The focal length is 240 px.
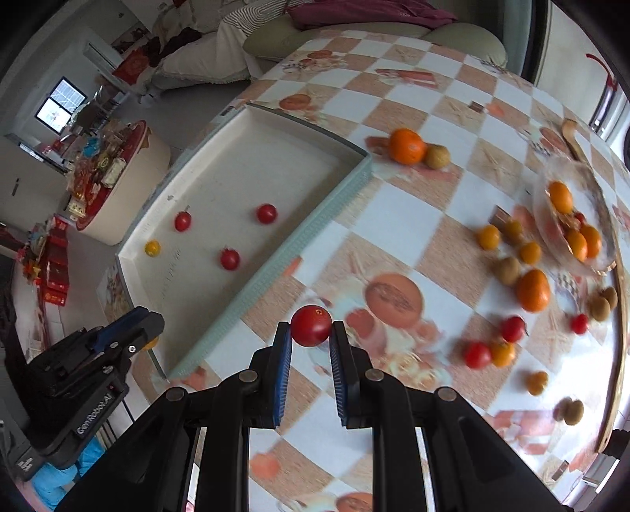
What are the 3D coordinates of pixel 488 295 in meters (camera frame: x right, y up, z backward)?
(0.152, -0.022, -0.164)

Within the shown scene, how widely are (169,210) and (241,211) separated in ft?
0.442

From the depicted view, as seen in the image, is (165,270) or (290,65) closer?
(165,270)

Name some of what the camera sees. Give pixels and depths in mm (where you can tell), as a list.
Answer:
- tray [347,197]: 210 mm
- red tomato [310,325]: 112 mm
- glass bowl [606,252]
- orange [408,147]: 191 mm

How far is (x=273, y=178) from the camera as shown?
25.3 cm

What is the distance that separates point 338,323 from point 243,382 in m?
0.058

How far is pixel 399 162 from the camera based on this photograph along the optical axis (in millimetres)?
210

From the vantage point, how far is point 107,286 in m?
0.307

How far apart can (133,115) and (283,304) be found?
3.662 metres

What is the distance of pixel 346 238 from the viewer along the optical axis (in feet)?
0.702

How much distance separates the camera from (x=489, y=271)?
0.551 ft

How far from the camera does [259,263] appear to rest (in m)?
0.227

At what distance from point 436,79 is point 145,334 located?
0.458 m

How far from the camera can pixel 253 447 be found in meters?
0.182

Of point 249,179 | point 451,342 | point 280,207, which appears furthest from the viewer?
point 249,179

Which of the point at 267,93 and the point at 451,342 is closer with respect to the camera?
the point at 451,342

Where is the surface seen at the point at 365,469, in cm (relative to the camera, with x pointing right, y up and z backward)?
(4.9, -17.2, -15.2)

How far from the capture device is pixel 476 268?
0.173 meters
